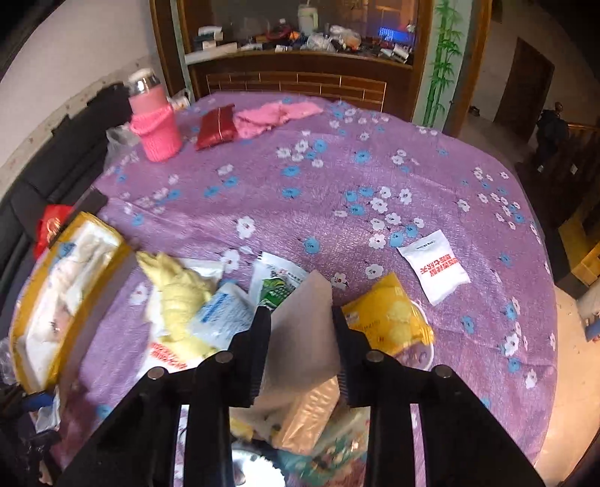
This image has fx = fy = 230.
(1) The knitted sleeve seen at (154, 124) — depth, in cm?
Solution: 28.8
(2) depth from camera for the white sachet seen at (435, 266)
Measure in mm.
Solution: 222
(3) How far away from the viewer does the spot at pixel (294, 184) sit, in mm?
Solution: 305
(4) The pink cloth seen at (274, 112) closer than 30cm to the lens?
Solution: no
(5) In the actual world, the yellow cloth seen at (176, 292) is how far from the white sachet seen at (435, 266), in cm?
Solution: 25.4
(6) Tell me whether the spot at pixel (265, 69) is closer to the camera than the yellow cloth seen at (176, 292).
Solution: no
